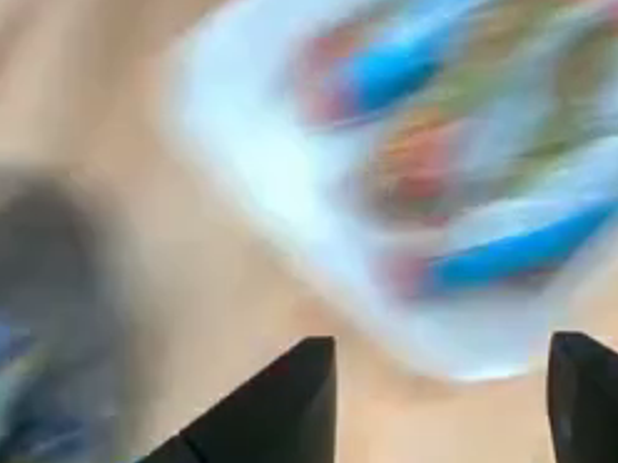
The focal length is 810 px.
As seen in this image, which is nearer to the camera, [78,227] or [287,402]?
[287,402]

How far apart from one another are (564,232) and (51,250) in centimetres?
17.7

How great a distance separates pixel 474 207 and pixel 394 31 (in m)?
0.08

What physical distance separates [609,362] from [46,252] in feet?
0.79

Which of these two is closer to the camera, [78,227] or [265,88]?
[78,227]

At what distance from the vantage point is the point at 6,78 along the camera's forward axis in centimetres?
32.8

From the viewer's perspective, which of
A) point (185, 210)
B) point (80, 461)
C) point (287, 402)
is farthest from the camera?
point (185, 210)

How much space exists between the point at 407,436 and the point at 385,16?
0.518 ft

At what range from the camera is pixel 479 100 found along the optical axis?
0.29m

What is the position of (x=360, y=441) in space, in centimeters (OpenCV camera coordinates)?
(1.9, 7.6, 28.9)

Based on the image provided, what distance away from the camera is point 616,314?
11.86 inches

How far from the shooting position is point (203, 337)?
0.30 metres

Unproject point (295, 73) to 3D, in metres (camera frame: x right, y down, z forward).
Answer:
(-0.005, -0.061, 0.315)

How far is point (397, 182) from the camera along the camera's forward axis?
28.8 centimetres

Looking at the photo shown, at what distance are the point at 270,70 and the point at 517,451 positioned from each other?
0.17m

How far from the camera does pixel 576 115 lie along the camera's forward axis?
0.29m

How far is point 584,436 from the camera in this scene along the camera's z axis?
0.09 m

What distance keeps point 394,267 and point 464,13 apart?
99mm

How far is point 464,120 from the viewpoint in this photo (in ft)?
0.96

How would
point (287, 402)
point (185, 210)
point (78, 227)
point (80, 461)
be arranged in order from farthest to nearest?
point (185, 210), point (80, 461), point (78, 227), point (287, 402)

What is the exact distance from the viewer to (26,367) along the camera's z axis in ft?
0.97

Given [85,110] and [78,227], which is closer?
[78,227]

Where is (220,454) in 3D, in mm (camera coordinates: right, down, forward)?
(-8, 20, 72)
